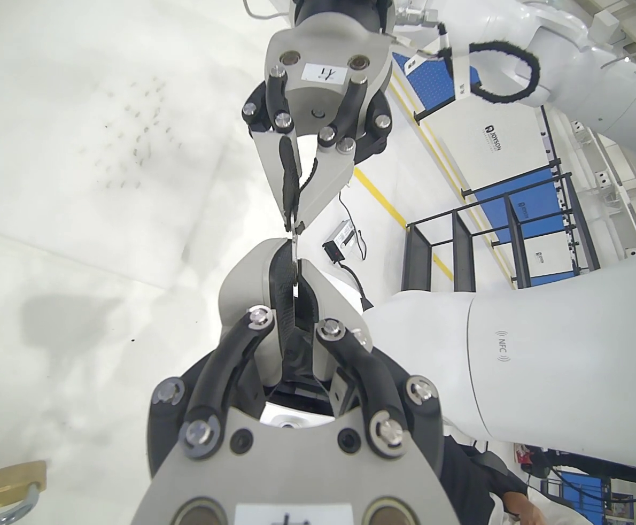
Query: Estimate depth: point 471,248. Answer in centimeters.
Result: roughly 209.7 cm
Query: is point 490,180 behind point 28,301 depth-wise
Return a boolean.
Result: true
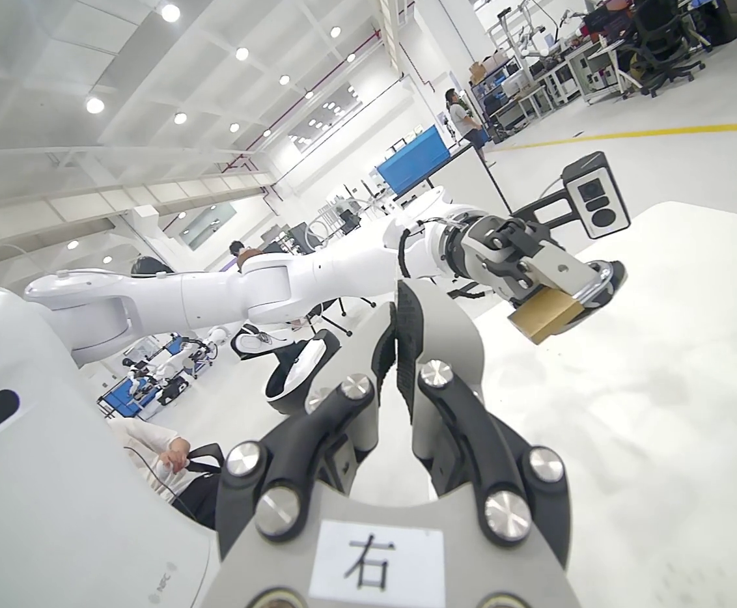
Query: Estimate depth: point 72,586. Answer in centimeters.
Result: roughly 24.8 cm
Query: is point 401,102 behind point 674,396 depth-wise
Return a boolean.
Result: true
